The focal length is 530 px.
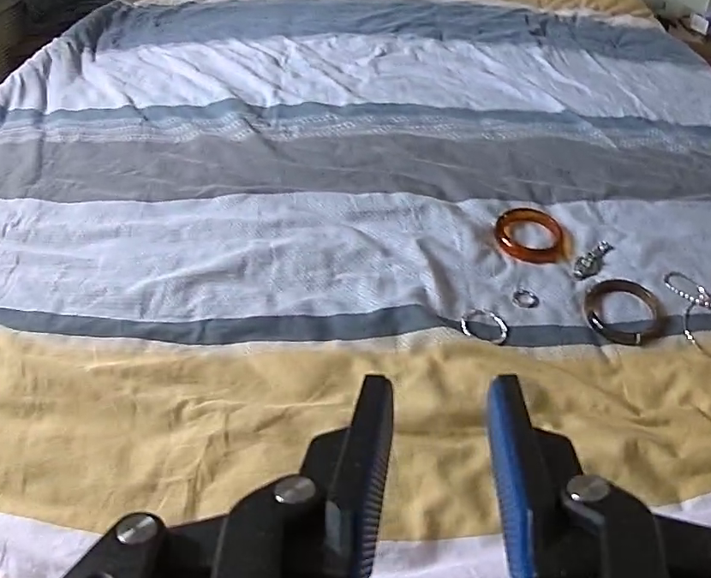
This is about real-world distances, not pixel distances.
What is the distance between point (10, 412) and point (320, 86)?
654 millimetres

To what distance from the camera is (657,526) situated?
64mm

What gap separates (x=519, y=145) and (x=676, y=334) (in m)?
0.348

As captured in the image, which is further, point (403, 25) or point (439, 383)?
point (403, 25)

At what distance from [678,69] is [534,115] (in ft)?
1.798

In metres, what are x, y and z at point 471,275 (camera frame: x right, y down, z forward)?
(0.108, -0.012, 0.484)

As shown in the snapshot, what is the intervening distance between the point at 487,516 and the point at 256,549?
11.18 inches

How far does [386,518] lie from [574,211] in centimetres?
39.9

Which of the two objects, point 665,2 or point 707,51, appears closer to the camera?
point 707,51

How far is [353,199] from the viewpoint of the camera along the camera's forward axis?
563mm

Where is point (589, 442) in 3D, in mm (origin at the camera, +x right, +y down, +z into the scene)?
(165, 114, 342)

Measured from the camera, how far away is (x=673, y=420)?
1.163ft

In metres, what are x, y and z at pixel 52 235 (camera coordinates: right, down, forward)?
(-0.347, -0.052, 0.525)

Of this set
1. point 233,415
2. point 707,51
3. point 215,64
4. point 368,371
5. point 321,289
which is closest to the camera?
point 233,415

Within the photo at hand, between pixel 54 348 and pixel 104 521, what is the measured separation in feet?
0.562

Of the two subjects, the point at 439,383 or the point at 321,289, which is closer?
the point at 439,383

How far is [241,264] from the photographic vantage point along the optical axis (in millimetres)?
488

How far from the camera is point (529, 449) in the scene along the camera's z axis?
88mm

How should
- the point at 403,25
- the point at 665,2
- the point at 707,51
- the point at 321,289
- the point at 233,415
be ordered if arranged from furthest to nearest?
the point at 665,2 > the point at 707,51 > the point at 403,25 > the point at 321,289 > the point at 233,415

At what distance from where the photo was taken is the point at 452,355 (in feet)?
1.332

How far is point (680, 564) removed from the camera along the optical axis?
6.1cm

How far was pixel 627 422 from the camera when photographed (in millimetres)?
359

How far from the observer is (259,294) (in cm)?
46.2
